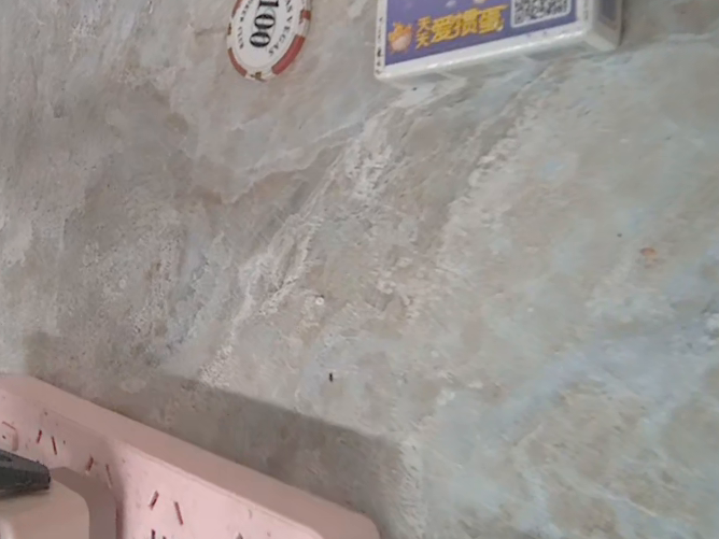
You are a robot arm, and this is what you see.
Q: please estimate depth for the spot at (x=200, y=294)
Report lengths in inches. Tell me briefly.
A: Relative to the camera, the spot at (x=200, y=294) sits at a depth of 11.8 in.
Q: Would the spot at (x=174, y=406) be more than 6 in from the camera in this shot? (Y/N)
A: Y
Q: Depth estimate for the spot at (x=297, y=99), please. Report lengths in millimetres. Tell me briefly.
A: The camera is separated from the spot at (x=297, y=99) by 274 mm.
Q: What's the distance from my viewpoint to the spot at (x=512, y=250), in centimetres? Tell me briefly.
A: In camera coordinates, the spot at (x=512, y=250) has a depth of 22.7 cm.
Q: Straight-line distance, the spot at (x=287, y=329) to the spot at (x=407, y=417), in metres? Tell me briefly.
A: The distance separating the spot at (x=287, y=329) and the spot at (x=407, y=417) is roughly 0.053 m.
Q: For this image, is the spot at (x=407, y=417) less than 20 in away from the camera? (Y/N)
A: Y
